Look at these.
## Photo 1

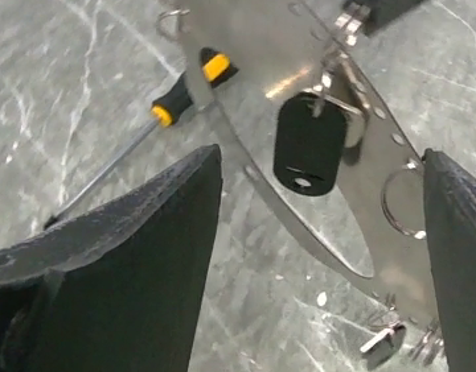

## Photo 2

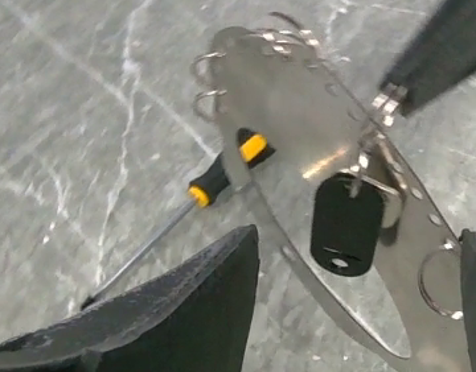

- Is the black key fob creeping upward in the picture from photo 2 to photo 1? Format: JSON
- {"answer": "yes"}
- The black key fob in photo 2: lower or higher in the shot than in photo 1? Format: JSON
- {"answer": "lower"}
